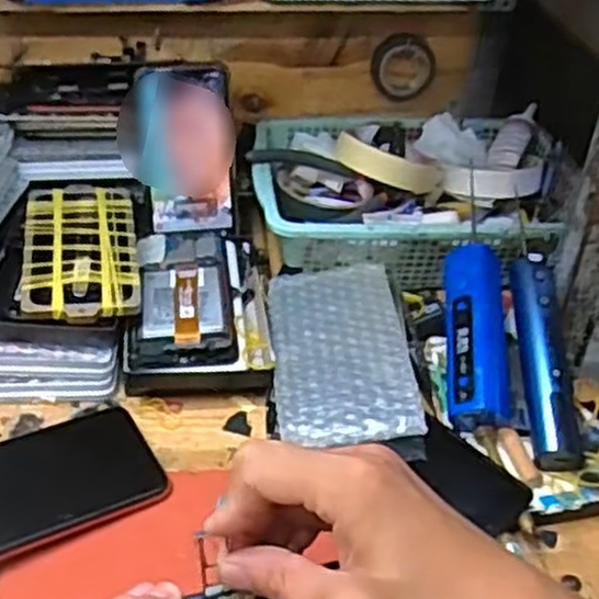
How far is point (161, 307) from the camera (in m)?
0.61
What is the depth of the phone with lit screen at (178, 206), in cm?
66.8
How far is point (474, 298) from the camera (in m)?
0.56
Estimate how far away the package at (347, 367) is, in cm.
57.2
